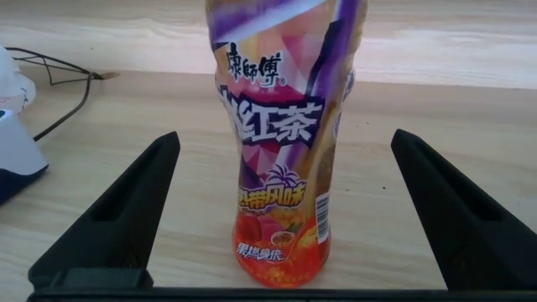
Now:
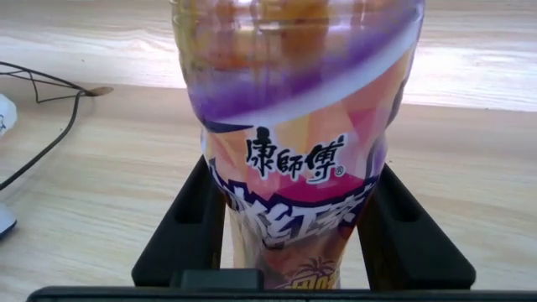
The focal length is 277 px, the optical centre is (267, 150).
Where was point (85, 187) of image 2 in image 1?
[101, 144]
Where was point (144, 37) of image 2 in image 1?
[150, 25]
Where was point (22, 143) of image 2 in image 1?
[41, 114]
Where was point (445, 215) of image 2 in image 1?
hidden
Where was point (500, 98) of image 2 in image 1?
[469, 75]
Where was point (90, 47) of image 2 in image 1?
[99, 35]
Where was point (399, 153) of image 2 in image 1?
[377, 117]
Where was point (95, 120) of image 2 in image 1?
[106, 97]
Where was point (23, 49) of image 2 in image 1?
[36, 39]
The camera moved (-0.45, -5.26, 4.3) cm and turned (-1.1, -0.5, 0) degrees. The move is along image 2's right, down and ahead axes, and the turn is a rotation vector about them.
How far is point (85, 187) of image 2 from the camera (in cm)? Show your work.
Match in image 1: (101, 144)
Lens distortion: small
Without the rotation = (101, 144) rotated by (1.1, 0.5, 0) degrees = (104, 139)
Parallax in y = 139 - 187 = -48 px
Pixels from centre = 139 - 150 = -11 px
Depth = (focal length · move down - pixels from centre · move ahead) / parallax = (277 · (-5.26) - (-11) · 4.3) / (-48) = (-1457.02 - (-47.3)) / (-48) = -1409.72 / (-48) = 29.4 cm
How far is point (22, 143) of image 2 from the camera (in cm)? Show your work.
Match in image 1: (41, 114)
Lens distortion: small
Without the rotation = (41, 114) rotated by (1.1, 0.5, 0) degrees = (44, 109)
Parallax in y = 109 - 143 = -34 px
Pixels from centre = 109 - 150 = -41 px
Depth = (focal length · move down - pixels from centre · move ahead) / parallax = (277 · (-5.26) - (-41) · 4.3) / (-34) = (-1457.02 - (-176.3)) / (-34) = -1280.72 / (-34) = 37.7 cm
